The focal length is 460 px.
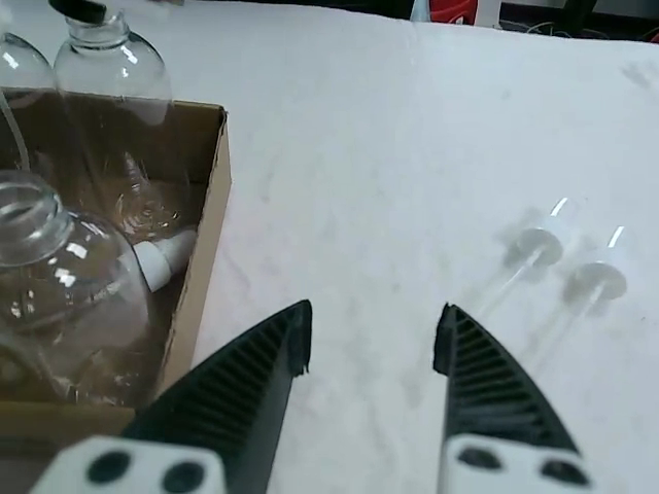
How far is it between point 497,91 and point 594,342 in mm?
250

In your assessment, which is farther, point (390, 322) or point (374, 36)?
point (374, 36)

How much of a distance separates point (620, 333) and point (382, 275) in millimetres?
136

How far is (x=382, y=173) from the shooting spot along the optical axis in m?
0.321

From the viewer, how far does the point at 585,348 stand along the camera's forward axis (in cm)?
25.1

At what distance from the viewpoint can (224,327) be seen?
231 millimetres

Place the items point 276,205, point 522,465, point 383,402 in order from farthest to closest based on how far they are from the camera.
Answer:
point 276,205 → point 383,402 → point 522,465

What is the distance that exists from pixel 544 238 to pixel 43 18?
0.454 metres

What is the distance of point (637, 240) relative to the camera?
30.9cm

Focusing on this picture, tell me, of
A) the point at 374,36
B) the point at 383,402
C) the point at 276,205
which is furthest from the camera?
the point at 374,36

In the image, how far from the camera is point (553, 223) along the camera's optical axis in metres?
0.305

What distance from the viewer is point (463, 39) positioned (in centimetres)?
46.3

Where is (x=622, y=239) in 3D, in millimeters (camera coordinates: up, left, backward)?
(5, -188, -308)

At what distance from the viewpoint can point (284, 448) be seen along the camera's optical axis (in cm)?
20.1

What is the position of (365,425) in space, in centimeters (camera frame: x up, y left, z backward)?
(-8.1, -1.2, -21.0)

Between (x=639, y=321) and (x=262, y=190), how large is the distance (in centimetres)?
23.6

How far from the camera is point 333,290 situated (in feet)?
0.831

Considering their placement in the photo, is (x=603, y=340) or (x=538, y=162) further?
(x=538, y=162)

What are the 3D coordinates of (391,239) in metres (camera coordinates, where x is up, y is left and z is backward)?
(0.005, -0.033, -0.282)

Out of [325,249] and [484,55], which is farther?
[484,55]

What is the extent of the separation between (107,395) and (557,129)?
1.232ft

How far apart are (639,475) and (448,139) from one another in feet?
0.800

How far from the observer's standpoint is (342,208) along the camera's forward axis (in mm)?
293
